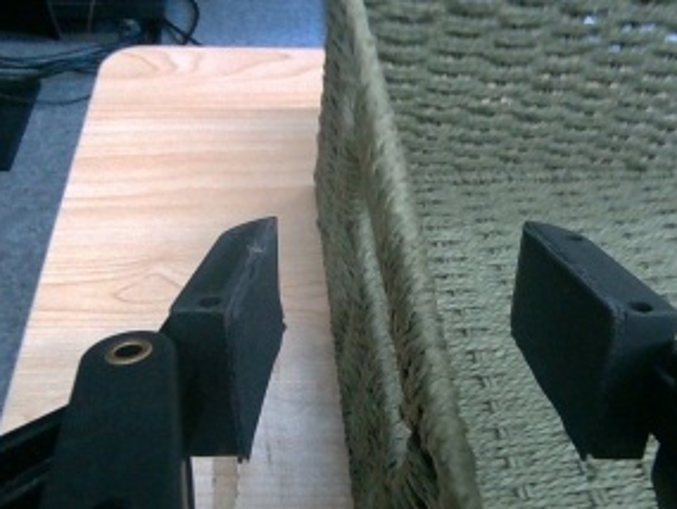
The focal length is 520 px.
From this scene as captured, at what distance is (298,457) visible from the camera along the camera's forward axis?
192 mm

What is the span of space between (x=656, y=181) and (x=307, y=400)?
235 mm

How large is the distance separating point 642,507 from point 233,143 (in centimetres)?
25.3

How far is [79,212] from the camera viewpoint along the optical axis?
0.834 ft

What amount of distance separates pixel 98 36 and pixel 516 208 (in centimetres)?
135.6

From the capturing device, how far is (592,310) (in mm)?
79

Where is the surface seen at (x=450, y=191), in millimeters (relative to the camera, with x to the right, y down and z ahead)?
(60, -34, 273)

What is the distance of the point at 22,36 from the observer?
1.264 m

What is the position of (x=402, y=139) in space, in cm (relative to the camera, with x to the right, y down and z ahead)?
(3.3, -6.0, 26.5)

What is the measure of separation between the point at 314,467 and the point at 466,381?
0.227 ft

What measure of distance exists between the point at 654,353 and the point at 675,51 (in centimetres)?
24.4

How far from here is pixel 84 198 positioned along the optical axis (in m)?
0.260

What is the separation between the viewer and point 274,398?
0.205 metres

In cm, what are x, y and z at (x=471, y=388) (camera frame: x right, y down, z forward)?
(5.4, 5.4, 20.8)

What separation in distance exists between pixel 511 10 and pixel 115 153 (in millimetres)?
213

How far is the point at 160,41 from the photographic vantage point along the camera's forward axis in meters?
1.399

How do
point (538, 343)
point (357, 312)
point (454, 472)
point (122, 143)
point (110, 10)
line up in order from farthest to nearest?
point (110, 10) → point (122, 143) → point (357, 312) → point (538, 343) → point (454, 472)

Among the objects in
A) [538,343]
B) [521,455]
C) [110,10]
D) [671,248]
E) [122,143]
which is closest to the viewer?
[538,343]

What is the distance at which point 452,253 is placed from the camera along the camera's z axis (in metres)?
0.249

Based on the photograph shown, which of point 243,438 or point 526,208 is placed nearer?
point 243,438

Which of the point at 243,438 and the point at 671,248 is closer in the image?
the point at 243,438

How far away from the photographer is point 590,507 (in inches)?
7.18
